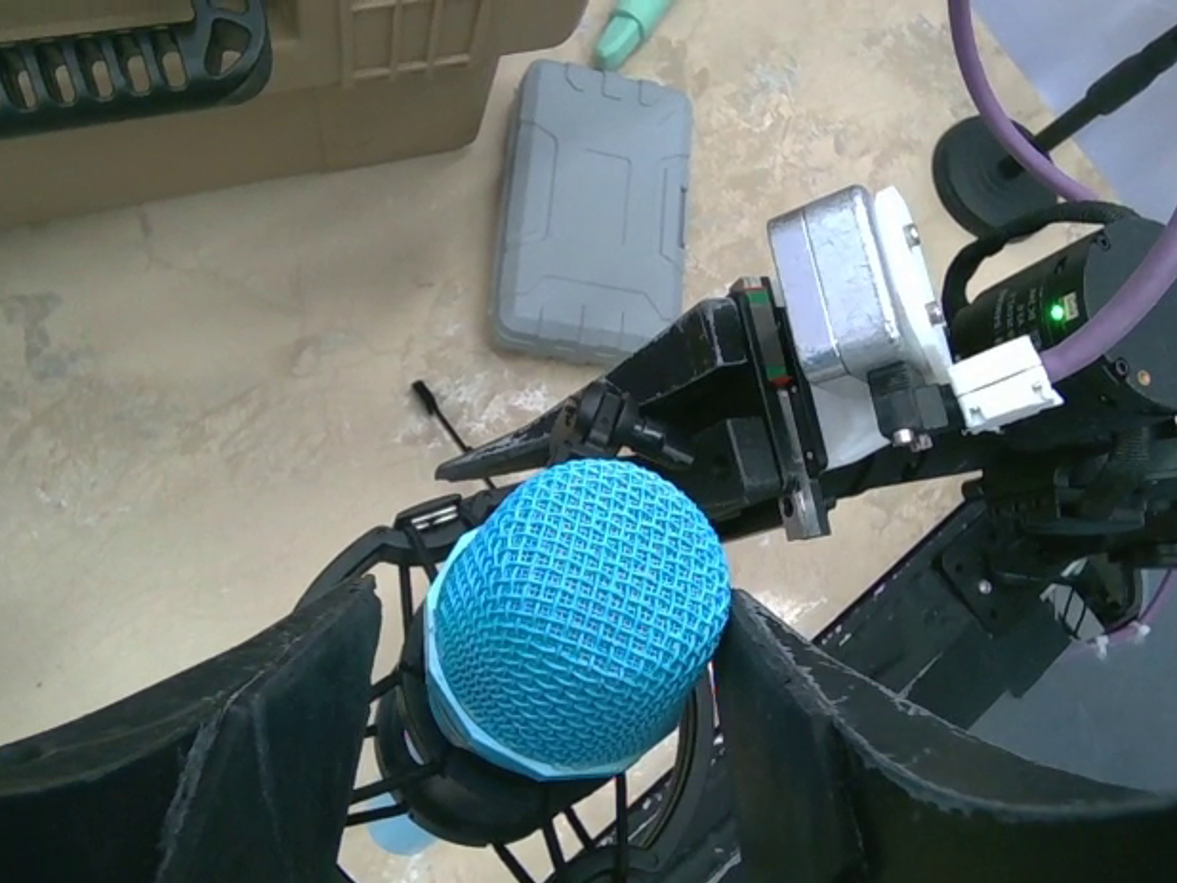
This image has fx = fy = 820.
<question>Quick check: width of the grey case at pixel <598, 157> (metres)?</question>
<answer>My estimate is 0.117 metres.</answer>
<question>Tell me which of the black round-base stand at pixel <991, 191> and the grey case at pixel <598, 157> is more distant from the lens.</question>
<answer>The black round-base stand.</answer>
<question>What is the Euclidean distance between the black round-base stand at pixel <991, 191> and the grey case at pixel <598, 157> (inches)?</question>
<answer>They're about 13.2 inches apart.</answer>
